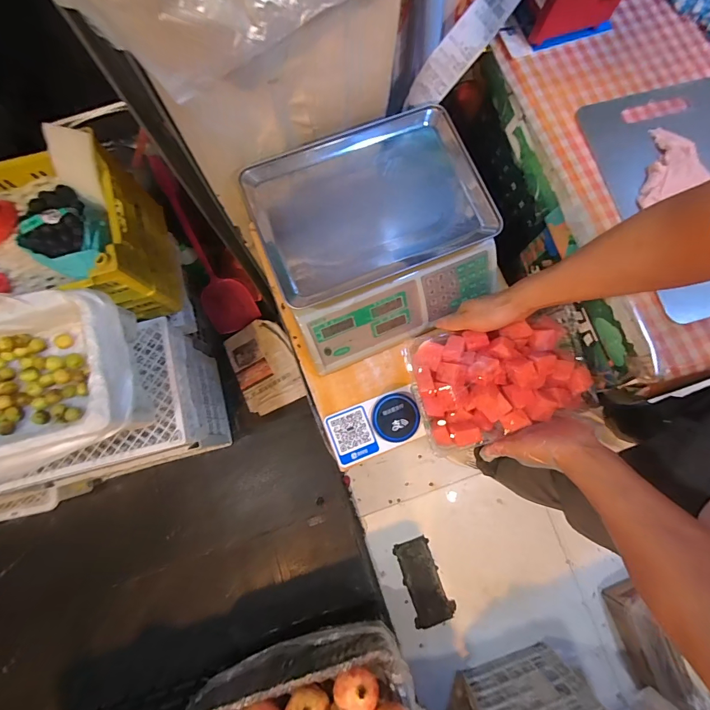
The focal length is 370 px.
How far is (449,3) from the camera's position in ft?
1.854

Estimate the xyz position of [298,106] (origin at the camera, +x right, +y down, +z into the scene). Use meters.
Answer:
(-0.080, -0.352, 0.521)

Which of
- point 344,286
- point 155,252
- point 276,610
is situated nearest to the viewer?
point 344,286

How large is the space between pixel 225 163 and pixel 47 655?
1.407m

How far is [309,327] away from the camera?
1.790 feet

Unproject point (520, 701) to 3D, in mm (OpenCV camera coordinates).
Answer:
(425, 889, 945)

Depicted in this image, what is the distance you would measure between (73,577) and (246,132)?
4.332 ft

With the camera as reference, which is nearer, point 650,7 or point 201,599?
point 650,7

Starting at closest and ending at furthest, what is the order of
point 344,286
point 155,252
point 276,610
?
point 344,286
point 155,252
point 276,610

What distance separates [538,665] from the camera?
3.380 ft

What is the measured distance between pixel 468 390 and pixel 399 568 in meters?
0.889

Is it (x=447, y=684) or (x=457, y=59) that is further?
(x=447, y=684)

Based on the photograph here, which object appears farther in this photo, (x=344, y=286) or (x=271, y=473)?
(x=271, y=473)

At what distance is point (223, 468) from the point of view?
3.823 feet

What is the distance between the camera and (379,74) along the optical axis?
54.0 cm

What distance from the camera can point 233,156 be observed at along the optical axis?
21.51 inches

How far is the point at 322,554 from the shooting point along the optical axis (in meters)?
1.093

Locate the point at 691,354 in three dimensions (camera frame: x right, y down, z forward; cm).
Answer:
(41.8, -0.1, 45.7)

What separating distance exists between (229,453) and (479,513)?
0.835 metres

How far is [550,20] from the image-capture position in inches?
20.28

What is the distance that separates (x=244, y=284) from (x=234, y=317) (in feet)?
0.388

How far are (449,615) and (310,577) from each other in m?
0.448

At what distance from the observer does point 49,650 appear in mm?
1043
